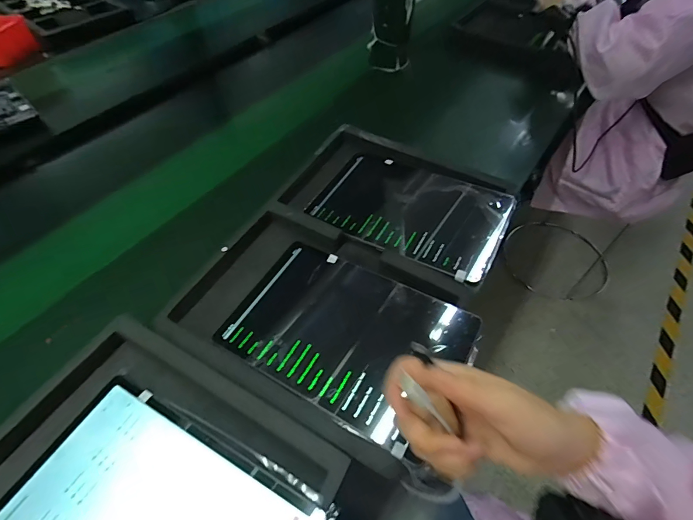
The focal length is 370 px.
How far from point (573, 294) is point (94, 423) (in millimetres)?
1476

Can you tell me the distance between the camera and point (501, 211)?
503mm

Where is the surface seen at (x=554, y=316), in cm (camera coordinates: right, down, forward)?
(72.3, 19.6, 128.6)

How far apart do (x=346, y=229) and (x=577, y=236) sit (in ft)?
4.499

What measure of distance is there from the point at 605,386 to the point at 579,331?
7.35 inches

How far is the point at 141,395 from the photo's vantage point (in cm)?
36.5

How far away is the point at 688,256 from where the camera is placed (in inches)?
56.50

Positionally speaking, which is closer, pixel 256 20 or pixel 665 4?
pixel 665 4

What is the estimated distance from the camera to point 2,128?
680 mm

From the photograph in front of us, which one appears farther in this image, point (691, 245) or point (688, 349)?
point (691, 245)

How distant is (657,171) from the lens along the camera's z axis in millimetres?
875

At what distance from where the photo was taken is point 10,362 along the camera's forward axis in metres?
0.422

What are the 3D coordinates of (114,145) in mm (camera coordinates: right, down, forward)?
(-501, -246, 803)

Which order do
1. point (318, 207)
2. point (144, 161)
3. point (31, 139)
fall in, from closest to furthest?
point (318, 207), point (31, 139), point (144, 161)

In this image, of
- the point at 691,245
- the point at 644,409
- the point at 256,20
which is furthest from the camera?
the point at 691,245

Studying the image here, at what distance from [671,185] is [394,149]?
865mm

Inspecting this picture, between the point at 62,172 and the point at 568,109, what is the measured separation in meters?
1.009

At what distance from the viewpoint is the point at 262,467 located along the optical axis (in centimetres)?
32.2

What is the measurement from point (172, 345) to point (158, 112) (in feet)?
2.259

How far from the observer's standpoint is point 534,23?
2.834ft

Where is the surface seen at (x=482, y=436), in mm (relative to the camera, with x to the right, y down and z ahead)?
(95, 124, 259)

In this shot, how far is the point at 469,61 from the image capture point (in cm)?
88.0
